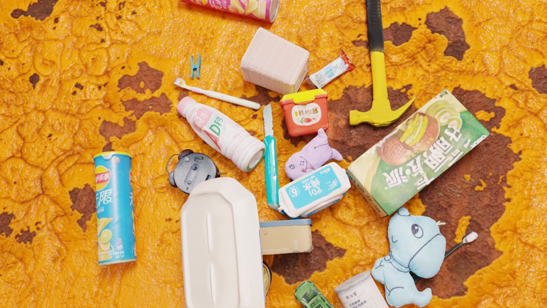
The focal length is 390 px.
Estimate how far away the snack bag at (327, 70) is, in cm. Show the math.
Edge pixels: (310, 87), (348, 59)
True span ≈ 9.5 cm
Apparent span = sqrt((348 - 310)^2 + (87 - 59)^2) = 47 px
Depth = focal length * true span / apparent span = 390 * 9.5 / 47 = 78.8 cm
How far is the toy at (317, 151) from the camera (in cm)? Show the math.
Edge pixels: (286, 174), (329, 144)
True span ≈ 9.9 cm
Apparent span = sqrt((329 - 286)^2 + (174 - 144)^2) = 52 px
Depth = focal length * true span / apparent span = 390 * 9.9 / 52 = 74.2 cm
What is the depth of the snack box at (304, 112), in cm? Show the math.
Edge pixels: (280, 104), (327, 95)
True span ≈ 9.2 cm
Apparent span = sqrt((327 - 280)^2 + (104 - 95)^2) = 48 px
Depth = focal length * true span / apparent span = 390 * 9.2 / 48 = 74.7 cm
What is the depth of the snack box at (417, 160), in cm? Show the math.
Edge pixels: (363, 196), (469, 111)
True span ≈ 24.9 cm
Apparent span = sqrt((469 - 363)^2 + (196 - 111)^2) = 136 px
Depth = focal length * true span / apparent span = 390 * 24.9 / 136 = 71.4 cm
